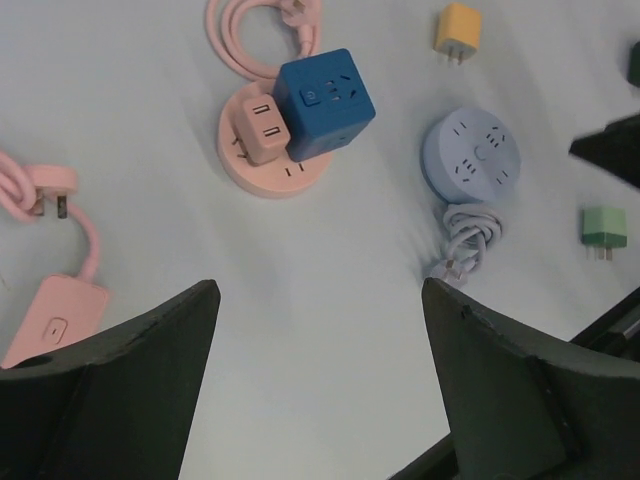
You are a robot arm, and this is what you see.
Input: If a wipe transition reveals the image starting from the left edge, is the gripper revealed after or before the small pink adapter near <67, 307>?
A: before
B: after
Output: B
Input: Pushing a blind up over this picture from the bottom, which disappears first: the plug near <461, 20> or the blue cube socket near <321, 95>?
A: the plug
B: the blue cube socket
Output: B
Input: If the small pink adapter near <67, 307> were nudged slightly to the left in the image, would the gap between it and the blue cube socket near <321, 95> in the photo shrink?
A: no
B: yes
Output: A
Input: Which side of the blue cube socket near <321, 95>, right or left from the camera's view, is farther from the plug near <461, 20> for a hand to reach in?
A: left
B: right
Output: A
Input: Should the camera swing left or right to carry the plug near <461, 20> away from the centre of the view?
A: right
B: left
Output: B
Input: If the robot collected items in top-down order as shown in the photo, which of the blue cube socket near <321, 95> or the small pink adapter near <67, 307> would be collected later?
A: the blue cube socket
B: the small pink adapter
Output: B
